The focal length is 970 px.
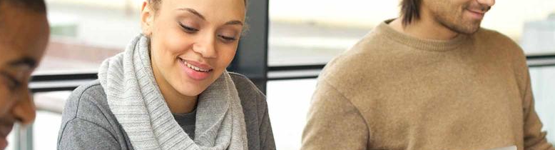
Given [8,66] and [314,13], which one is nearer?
[8,66]

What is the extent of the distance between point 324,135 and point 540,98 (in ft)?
6.43

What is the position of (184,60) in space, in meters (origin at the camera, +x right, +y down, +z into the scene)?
(-0.17, -0.03, 1.76)

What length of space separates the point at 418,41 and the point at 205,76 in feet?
2.36

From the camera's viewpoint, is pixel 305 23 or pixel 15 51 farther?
pixel 305 23

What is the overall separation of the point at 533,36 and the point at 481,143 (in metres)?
1.52

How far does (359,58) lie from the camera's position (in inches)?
87.9

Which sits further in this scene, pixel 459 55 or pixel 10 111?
pixel 459 55

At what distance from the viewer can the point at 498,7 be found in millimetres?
3620

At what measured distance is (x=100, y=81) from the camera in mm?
1754

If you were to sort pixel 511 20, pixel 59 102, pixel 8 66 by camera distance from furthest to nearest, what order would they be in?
pixel 511 20, pixel 59 102, pixel 8 66

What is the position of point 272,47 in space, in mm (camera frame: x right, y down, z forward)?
(-17, -88, 3100)

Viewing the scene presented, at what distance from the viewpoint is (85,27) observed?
290cm

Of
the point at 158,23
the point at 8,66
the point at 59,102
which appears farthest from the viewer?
the point at 59,102

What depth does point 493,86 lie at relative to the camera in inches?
92.8

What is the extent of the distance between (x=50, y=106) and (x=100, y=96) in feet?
4.04

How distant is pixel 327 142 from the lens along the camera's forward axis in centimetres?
209

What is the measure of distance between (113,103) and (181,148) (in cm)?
14

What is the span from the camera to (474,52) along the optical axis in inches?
93.8

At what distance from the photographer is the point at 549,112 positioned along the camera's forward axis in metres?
3.83

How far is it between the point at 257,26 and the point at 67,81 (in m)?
0.56

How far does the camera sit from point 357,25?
3352 millimetres

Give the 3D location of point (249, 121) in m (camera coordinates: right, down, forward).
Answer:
(-0.06, 0.09, 1.94)
